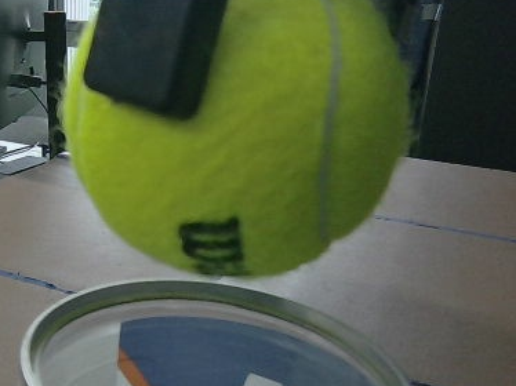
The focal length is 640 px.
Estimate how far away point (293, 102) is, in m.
0.156
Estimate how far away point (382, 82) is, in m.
0.162
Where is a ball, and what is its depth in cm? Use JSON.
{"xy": [295, 133], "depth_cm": 15.8}
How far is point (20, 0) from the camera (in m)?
1.145
